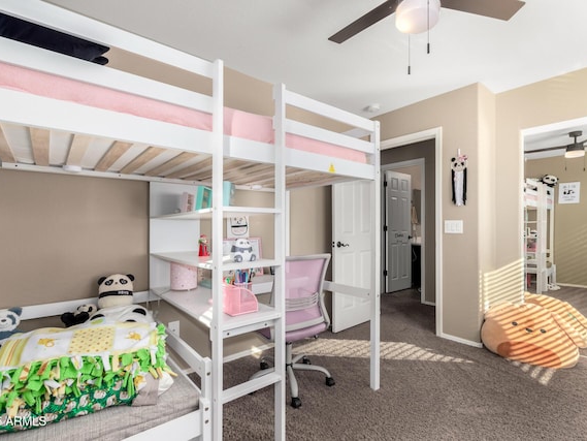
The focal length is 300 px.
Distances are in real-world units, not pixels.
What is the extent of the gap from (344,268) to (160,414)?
245 cm

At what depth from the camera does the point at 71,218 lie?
191 cm

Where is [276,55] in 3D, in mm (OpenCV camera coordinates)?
(-127, -1310, 2412)

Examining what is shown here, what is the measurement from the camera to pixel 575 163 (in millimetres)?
4296

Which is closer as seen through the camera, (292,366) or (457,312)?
(292,366)

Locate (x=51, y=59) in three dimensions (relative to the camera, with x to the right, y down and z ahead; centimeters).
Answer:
(-74, -49, 95)

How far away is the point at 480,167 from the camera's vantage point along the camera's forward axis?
2.80 m

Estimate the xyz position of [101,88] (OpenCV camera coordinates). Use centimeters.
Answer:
(-65, -45, 105)

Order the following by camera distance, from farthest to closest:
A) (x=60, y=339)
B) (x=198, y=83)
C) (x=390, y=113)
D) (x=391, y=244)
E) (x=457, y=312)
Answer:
(x=391, y=244) → (x=390, y=113) → (x=457, y=312) → (x=198, y=83) → (x=60, y=339)

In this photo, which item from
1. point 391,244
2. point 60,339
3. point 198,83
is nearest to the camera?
point 60,339

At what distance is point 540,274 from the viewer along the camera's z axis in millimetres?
4013

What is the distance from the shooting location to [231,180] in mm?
2428

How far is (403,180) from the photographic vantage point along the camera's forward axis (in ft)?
17.5

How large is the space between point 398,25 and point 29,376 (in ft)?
6.82

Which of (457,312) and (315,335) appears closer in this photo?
(315,335)

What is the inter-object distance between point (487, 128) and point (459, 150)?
37cm

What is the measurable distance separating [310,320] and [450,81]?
2.49 m

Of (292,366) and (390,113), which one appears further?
(390,113)

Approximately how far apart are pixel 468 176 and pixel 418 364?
1776mm

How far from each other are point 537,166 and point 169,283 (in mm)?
5004

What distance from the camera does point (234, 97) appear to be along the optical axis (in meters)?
2.65

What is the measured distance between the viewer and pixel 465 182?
9.39 ft

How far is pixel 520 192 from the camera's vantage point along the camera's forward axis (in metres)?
2.87
